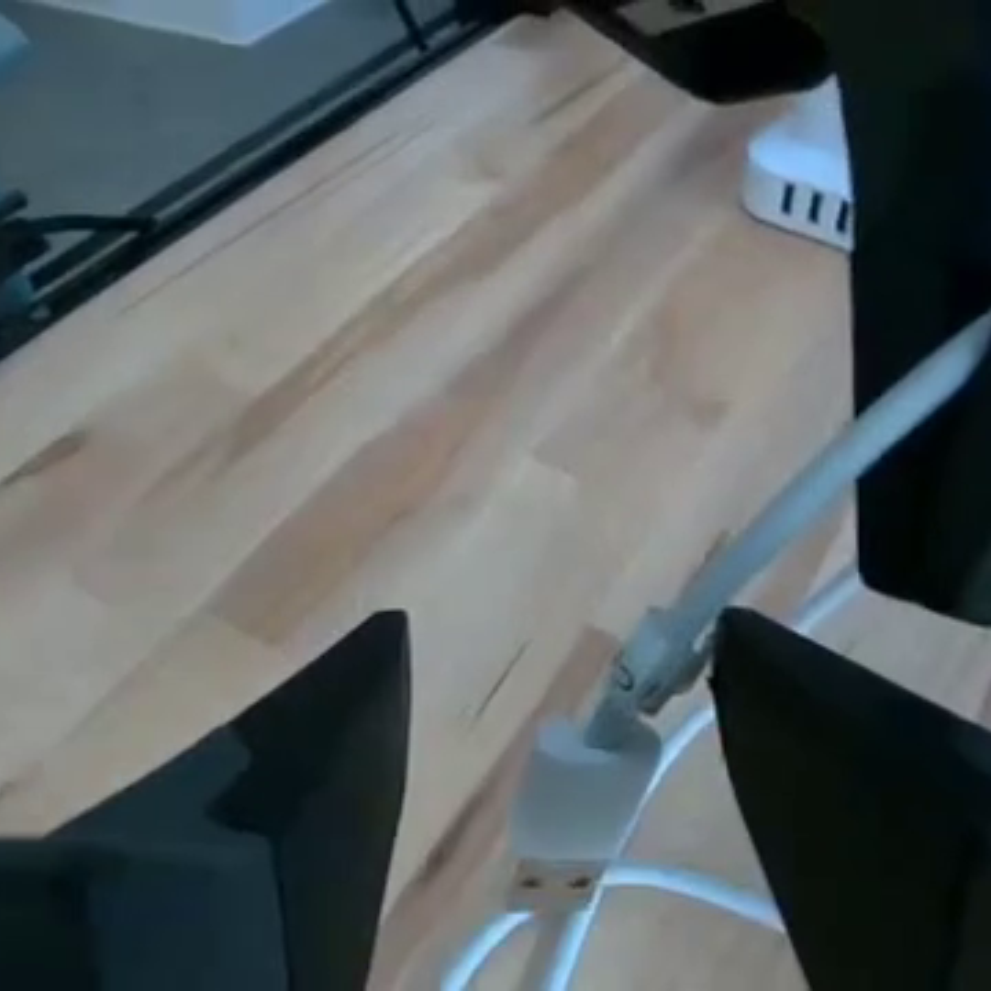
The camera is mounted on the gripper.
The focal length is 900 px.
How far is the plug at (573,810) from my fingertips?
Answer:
Approx. 1.9 cm
